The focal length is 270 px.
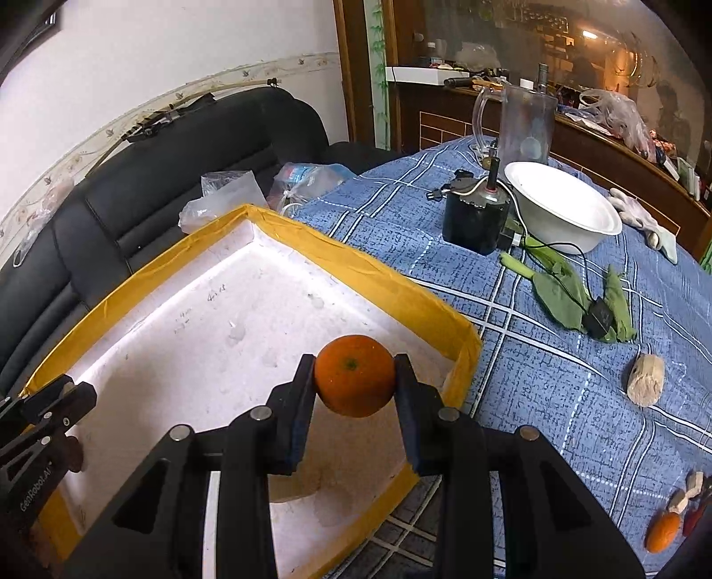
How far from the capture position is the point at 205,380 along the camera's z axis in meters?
0.159

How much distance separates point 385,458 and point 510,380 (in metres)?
0.094

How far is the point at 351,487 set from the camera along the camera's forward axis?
11.7 cm

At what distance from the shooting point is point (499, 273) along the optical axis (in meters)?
0.201

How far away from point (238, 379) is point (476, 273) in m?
0.192

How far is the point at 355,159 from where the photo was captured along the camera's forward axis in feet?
3.025

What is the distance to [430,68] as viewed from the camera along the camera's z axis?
2.004ft

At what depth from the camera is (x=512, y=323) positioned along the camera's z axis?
173 mm

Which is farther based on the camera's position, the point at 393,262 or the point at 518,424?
the point at 393,262

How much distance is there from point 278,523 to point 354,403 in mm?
91

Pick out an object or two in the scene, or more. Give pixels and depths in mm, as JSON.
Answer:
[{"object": "smooth white bowl", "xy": [563, 209], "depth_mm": 242}, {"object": "round citrus fruit", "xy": [355, 375], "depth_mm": 95}, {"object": "blue plaid tablecloth", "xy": [556, 379], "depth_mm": 141}]

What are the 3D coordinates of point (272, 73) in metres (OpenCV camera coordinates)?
(-0.348, -0.952, 0.863)

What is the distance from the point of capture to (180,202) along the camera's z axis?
0.683 meters

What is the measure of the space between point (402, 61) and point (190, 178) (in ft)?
2.741

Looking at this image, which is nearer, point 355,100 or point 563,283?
point 563,283

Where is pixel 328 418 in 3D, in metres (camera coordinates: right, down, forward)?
(-0.014, 0.070, 0.144)

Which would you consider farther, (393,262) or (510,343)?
(393,262)

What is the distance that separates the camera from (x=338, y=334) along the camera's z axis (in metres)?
0.181
